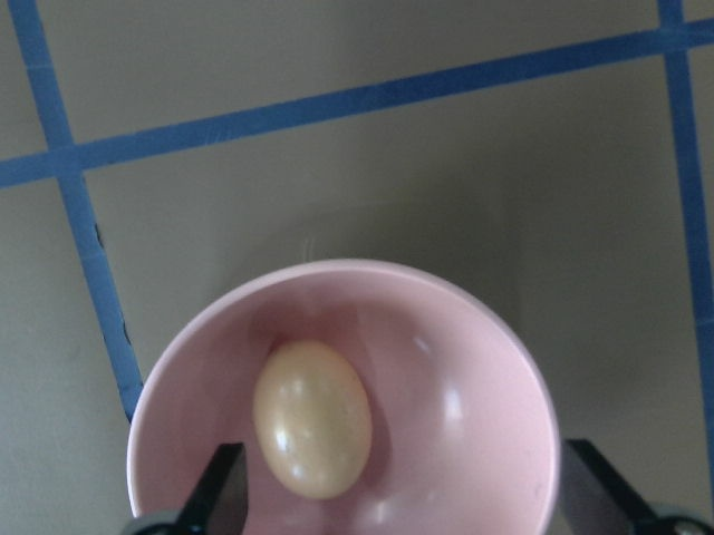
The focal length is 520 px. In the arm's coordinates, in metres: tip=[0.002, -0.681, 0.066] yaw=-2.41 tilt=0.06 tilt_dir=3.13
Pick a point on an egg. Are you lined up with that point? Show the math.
Egg: pixel (310, 406)
Going straight down, the gripper lands at: (384, 390)
Gap right in the image ≈ -0.028 m
Gap up in the image ≈ 0.005 m (measured parallel to the ground, though from here the point appears below the landing spot)
Image right, in the arm's axes = (cos(yaw), sin(yaw)) = (cos(-2.41), sin(-2.41)) = (-0.744, -0.668)
Image up, in the arm's axes = (-sin(yaw), cos(yaw)) = (0.668, -0.744)
Move = gap right × image right + gap up × image up = -0.028 × (-0.744, -0.668) + 0.005 × (0.668, -0.744) = (0.024, 0.015) m
New position = tip + move = (0.002, -0.681) + (0.024, 0.015) = (0.026, -0.666) m
Length of the move = √(0.024² + 0.015²) = 0.028 m
Lined up (within 0.02 m)? 0.028 ≥ 0.02, so no
